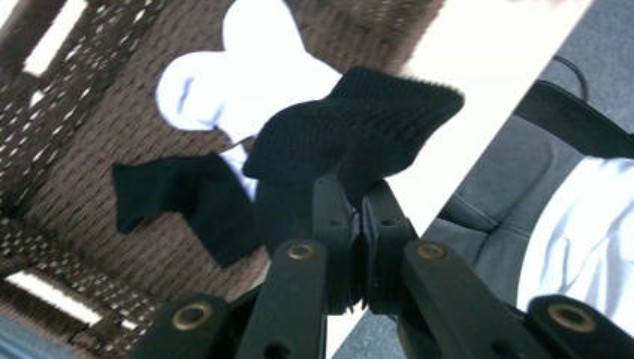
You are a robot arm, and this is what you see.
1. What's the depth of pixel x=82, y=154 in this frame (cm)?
I'd say 34.7cm.
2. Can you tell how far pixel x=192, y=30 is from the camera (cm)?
The depth is 34.6cm.
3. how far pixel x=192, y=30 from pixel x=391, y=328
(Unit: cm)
approx 101.4cm
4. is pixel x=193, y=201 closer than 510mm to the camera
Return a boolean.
true
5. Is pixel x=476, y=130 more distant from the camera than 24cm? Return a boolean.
true
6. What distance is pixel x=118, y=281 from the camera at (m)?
Estimated at 0.342m.
